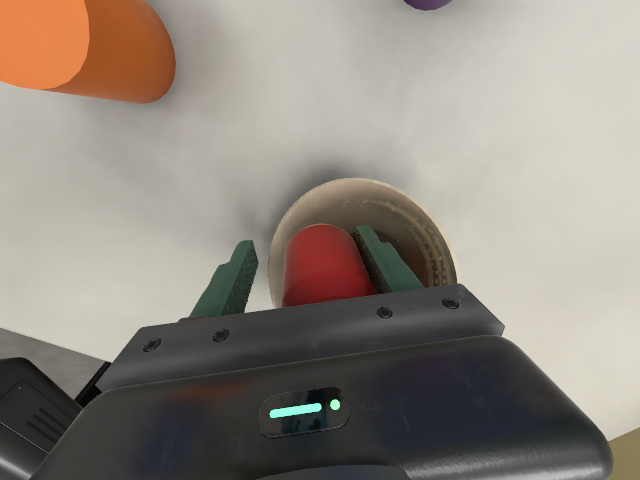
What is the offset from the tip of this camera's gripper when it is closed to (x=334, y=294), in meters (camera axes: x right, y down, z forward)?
(0.017, 0.021, -0.062)

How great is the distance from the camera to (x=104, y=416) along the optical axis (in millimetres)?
51

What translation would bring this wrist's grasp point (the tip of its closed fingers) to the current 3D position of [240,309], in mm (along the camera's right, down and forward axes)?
(-32, 33, -46)

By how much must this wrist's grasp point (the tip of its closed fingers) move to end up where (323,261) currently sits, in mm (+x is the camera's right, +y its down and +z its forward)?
(12, 7, -49)

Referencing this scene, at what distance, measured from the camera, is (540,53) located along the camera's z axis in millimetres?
140

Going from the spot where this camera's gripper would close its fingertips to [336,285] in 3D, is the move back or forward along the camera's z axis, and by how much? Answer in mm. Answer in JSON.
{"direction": "back", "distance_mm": 59}

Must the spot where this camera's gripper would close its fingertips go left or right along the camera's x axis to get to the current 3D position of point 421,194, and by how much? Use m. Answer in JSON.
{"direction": "right", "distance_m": 0.089}

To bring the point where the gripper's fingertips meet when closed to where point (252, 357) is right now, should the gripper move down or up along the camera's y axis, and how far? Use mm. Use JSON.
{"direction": "down", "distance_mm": 28}

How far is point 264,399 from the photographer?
50mm

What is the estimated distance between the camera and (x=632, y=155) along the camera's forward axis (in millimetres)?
176

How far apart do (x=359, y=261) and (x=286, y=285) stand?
0.04 meters

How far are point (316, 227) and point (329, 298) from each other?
0.06 m

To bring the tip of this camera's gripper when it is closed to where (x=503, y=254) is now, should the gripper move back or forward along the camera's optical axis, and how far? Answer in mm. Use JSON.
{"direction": "forward", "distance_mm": 45}

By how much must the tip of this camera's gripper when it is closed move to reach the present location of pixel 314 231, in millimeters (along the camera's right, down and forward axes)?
(7, -9, -22)

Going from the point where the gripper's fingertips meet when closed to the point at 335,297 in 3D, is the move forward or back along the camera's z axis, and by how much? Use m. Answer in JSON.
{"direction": "back", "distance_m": 0.063}

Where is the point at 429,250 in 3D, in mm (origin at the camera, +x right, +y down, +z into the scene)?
(66, 6, 136)

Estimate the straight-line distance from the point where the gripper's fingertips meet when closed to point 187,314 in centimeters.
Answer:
13.6

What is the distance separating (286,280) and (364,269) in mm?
43

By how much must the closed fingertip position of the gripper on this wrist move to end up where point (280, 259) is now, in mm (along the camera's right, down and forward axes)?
(-19, 11, 3)

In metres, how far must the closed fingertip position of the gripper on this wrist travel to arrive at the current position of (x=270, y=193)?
0.05
